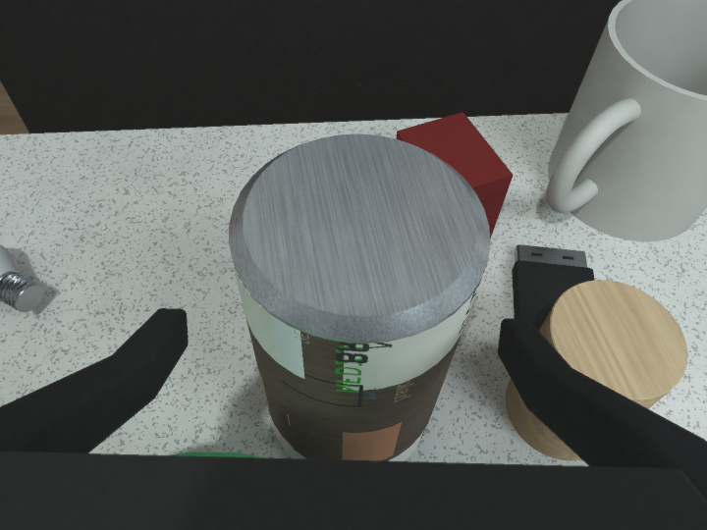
- Compute the norm of the vector from the mug near (656, 135) to the plug near (545, 279). In m, please. Just the number.
= 0.076
- Find the distance between the cylinder near (607, 351) and the can near (355, 290). In m, please. Just the number.
= 0.103
- Point (682, 22) — depth? In m, please. Just the number.
= 0.285
- The plug near (545, 279) is how far from the camera? In m, please. Just the number.
= 0.275
- Tell me by how much the cylinder near (607, 351) is farther from the camera than the can near (355, 290). In m, please. Just the number.
= 0.059
- Between point (660, 238) and point (45, 211), what's the distance? In m, please. Just the number.
= 0.311
- Compute the norm of the vector from point (648, 79) to point (16, 253). In m, please. Just the number.
= 0.293
